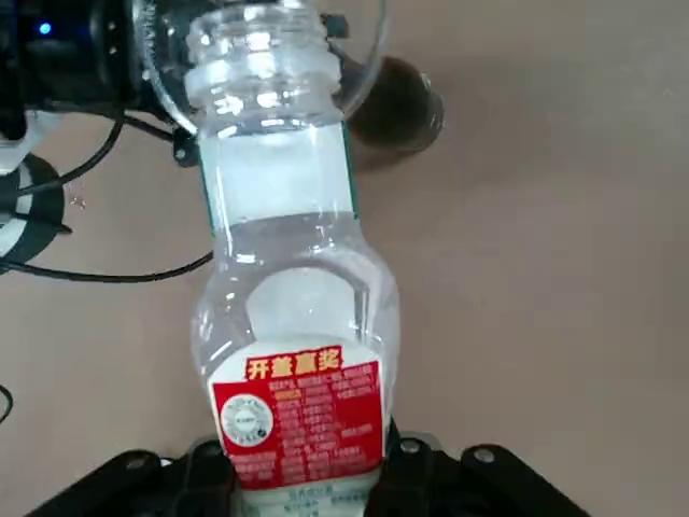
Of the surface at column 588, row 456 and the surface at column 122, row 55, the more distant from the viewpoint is the surface at column 588, row 456.
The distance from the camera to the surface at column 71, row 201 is 72.4cm.
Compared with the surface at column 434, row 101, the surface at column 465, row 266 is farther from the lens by 8.6cm.
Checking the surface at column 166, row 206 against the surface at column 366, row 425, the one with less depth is the surface at column 366, row 425.
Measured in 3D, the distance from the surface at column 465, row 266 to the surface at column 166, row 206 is 46.6cm.
